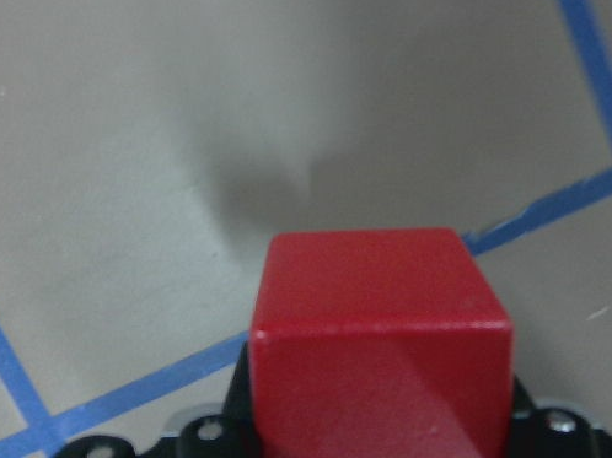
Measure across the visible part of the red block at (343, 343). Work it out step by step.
Actual size ≈ 4.8 cm
Opposite edges: (250, 343), (511, 343)
Size in pixels = 511 − 250 = 261 px
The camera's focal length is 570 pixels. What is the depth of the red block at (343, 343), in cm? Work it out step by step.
Distance from the camera = focal length × actual size / size in pixels = 570 × 4.8 / 261 = 10.5 cm
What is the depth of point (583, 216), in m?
0.20
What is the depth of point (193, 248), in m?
0.21
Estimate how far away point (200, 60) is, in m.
0.20
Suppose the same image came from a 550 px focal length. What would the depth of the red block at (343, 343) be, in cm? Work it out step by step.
Distance from the camera = focal length × actual size / size in pixels = 550 × 4.8 / 261 = 10.1 cm
